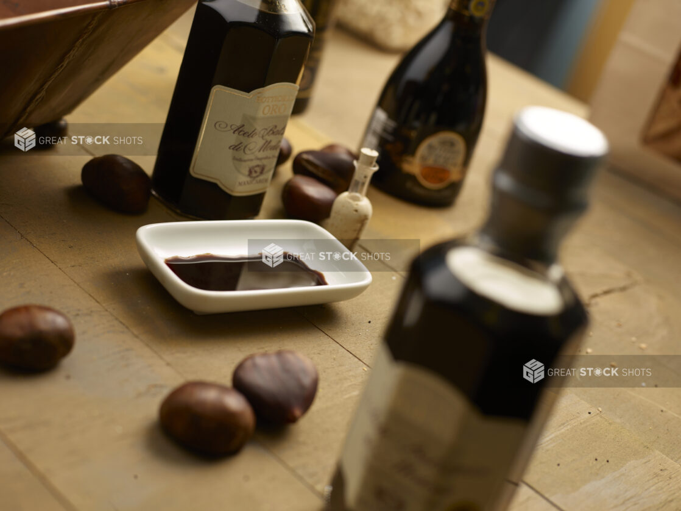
Out of the bottle neck at [527, 222] and the white square dish, closest to the camera is the bottle neck.
Between the bottle label at [242, 136] and the chestnut at [208, 418], the one more in the foreground is the chestnut.
In this image, the depth of the round gold label on bottle at [440, 160] is roughly 590 mm.
The range from the camera to the point at [439, 118] is 574 mm.
In this photo, of the point at [236, 138] and the point at [184, 394], the more distant one is the point at [236, 138].
The point at [120, 86] appears at a camera distance of 625 mm.
Going straight from the bottle neck at [527, 222] to the white square dish at [244, 242] covers 188 mm.
